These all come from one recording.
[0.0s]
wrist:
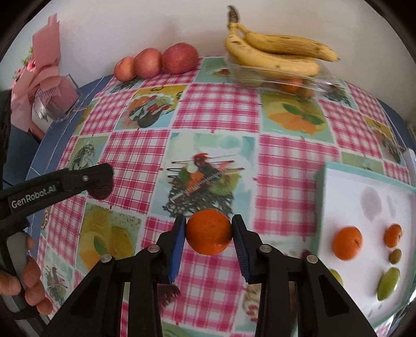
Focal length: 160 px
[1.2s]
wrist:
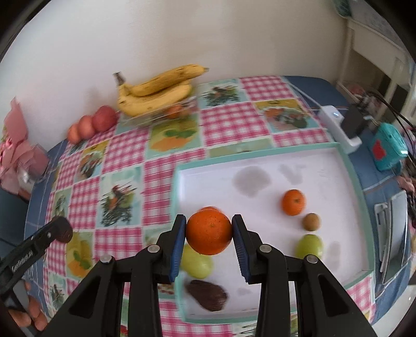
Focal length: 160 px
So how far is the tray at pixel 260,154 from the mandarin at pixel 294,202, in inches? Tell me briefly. ~3.6 inches
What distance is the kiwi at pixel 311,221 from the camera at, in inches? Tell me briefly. 6.9 inches.
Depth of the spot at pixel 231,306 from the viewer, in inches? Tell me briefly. It's 6.5 inches away.
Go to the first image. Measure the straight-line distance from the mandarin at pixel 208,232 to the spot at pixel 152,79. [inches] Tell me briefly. I get 14.2 inches.
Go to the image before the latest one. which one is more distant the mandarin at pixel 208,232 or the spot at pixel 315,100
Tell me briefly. It's the spot at pixel 315,100.
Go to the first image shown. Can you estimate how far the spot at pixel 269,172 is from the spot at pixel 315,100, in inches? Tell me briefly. Close to 7.4 inches.
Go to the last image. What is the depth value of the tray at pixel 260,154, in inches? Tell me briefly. I'd estimate 9.3 inches.
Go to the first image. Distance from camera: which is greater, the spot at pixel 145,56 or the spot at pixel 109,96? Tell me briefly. The spot at pixel 109,96 is further away.
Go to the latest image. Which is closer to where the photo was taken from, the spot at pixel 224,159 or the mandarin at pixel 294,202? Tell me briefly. It looks like the mandarin at pixel 294,202 is nearer.
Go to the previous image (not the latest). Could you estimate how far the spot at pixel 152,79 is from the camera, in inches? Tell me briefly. The depth is 12.1 inches.
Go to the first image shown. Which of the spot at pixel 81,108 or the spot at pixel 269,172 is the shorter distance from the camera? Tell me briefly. Looks like the spot at pixel 269,172.
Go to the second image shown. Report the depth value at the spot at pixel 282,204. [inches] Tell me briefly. Roughly 7.9 inches from the viewpoint.
